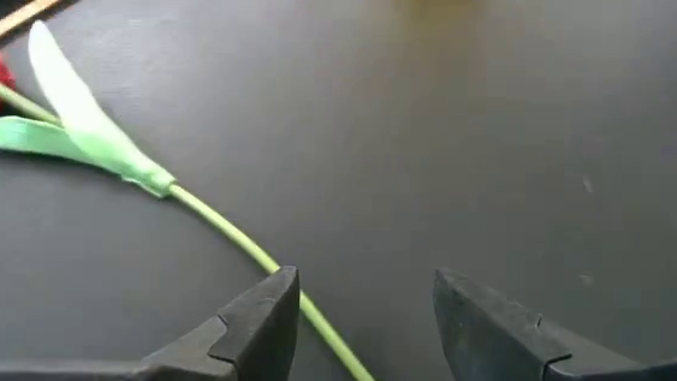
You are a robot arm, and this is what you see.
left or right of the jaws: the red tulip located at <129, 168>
Left
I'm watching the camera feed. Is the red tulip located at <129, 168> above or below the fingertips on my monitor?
Above
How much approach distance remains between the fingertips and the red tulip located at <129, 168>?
About 6.0 cm
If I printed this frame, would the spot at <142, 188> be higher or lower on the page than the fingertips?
Higher
